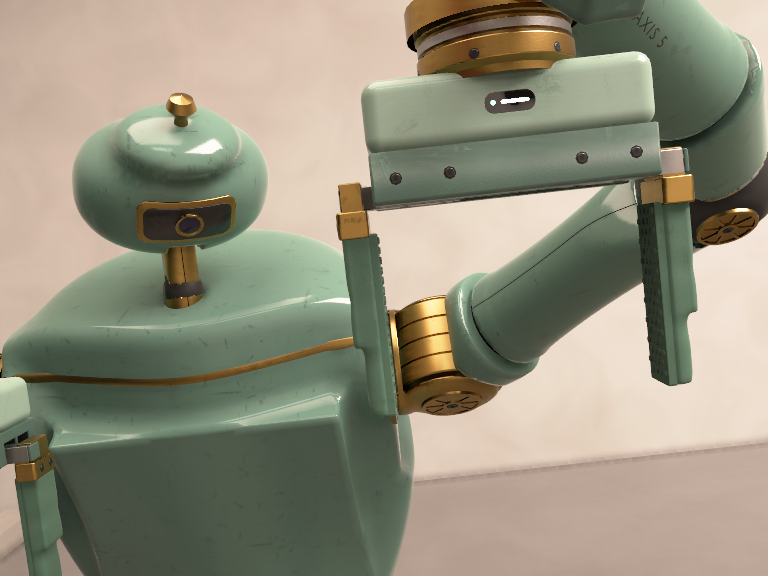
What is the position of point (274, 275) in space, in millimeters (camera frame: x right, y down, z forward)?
(-106, -12, 685)

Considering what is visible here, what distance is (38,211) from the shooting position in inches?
117.88

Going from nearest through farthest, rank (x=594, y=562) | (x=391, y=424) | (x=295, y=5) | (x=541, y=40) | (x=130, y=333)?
(x=541, y=40) < (x=130, y=333) < (x=391, y=424) < (x=594, y=562) < (x=295, y=5)

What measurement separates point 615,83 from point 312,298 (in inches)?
16.64

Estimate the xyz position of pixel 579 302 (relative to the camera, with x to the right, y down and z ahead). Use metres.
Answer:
(0.154, 0.011, 0.556)

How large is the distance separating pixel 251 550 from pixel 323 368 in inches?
8.15

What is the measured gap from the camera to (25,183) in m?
2.988

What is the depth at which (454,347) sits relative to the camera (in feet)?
2.096

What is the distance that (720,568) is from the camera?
2.017m

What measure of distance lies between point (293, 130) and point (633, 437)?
1.953 meters

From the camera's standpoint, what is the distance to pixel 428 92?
0.872 feet

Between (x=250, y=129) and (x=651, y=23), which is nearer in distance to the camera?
(x=651, y=23)

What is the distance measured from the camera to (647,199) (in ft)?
0.969

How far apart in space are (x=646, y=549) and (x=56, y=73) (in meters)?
2.882

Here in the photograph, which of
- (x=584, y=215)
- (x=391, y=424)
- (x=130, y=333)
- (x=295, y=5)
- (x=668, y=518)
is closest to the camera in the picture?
(x=584, y=215)

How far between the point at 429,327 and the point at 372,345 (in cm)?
39.0

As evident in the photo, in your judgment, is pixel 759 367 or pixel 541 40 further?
pixel 759 367

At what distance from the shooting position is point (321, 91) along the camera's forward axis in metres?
2.954

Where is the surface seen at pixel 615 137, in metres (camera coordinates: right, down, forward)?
(0.088, -0.057, 0.267)

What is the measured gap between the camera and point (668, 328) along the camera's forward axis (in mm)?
285

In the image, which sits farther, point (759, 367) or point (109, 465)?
point (759, 367)

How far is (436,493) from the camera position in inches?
113.21

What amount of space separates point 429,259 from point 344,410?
2.344 m
